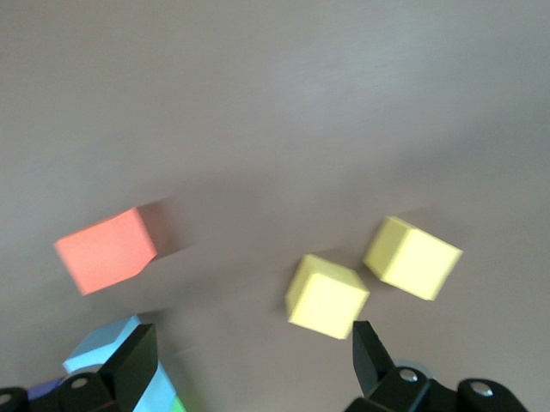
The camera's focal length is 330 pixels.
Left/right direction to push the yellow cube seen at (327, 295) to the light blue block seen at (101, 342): left.
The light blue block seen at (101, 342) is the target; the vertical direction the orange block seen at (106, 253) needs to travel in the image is down.
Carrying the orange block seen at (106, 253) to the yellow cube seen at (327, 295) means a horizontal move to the right in the frame.
